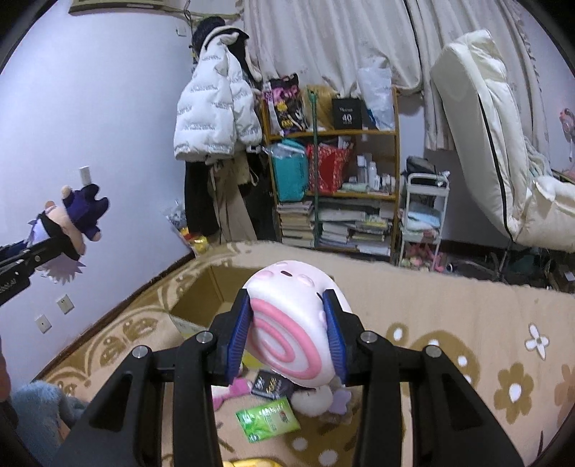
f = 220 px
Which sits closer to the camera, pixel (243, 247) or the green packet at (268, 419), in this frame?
The green packet at (268, 419)
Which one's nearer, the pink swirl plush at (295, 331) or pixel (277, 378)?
The pink swirl plush at (295, 331)
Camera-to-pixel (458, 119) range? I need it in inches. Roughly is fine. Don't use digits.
Twenty-four inches
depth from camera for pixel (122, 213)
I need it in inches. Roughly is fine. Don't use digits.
Thirty-nine inches
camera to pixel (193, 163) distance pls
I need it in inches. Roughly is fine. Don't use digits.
Forty-three inches
